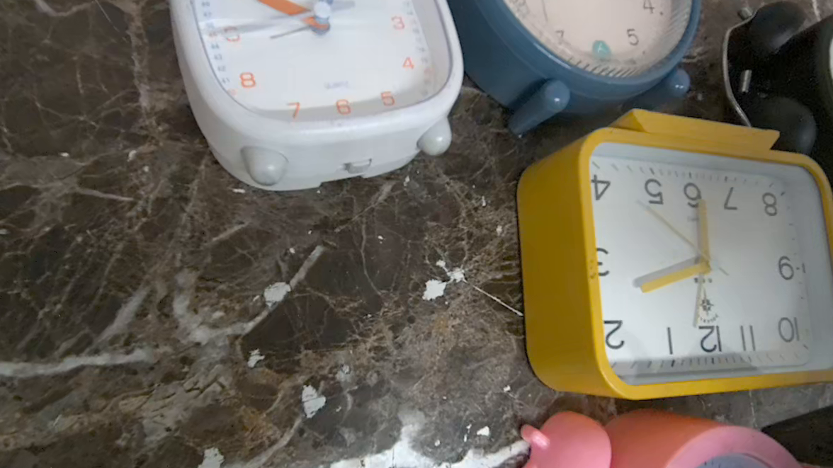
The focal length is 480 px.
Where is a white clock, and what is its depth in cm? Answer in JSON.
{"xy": [313, 23], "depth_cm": 16.1}
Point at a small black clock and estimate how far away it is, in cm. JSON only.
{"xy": [823, 82], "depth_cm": 22.7}
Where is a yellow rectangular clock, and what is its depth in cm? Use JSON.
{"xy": [686, 292], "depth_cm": 20.1}
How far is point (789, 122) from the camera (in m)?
0.228
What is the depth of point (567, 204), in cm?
18.2
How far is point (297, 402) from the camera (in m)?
0.172
